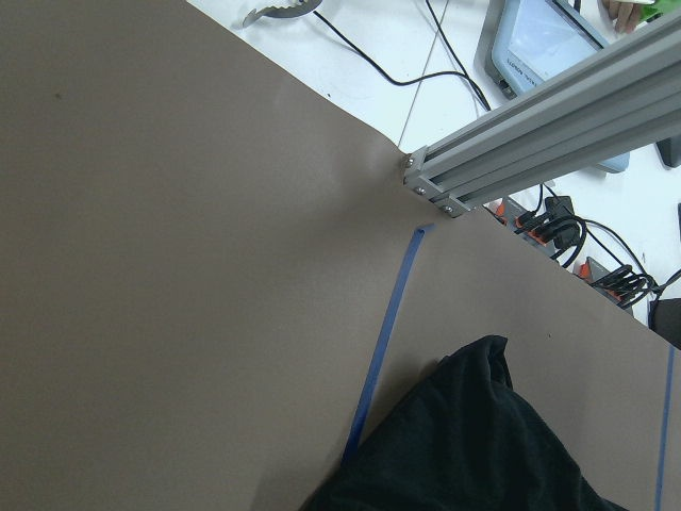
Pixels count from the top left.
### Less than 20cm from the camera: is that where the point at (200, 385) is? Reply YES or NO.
NO

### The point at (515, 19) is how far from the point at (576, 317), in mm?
434mm

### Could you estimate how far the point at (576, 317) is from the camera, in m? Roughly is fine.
0.52m

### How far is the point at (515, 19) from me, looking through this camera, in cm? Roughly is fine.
69cm

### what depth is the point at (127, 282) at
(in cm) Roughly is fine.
31cm

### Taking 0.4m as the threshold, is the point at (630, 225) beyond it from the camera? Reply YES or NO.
YES

